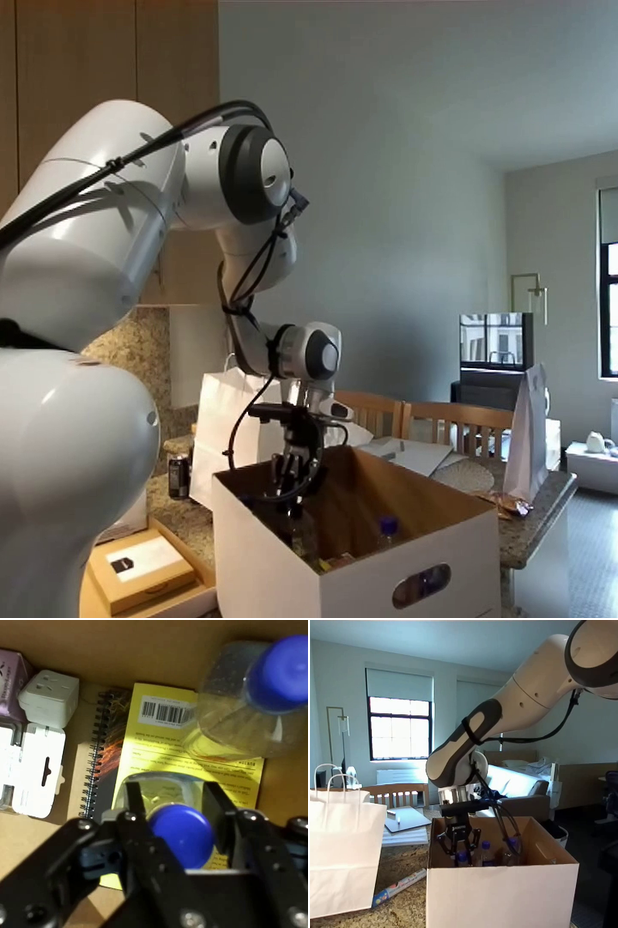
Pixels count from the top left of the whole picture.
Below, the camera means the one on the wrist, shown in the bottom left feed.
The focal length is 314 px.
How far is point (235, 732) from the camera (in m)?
0.182
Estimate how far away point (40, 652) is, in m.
0.294
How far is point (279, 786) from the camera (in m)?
0.258
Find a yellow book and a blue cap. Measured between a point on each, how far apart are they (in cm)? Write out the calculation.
Yellow book: pixel (154, 748), depth ≈ 31.1 cm
Blue cap: pixel (181, 836), depth ≈ 14.0 cm
Offset across the image ≈ 5.4 cm
Depth offset = 31.1 − 14.0 = 17.1 cm
Total distance = √(offset across the image² + depth offset²) = √(5.4² + 17.1²) = 17.9 cm
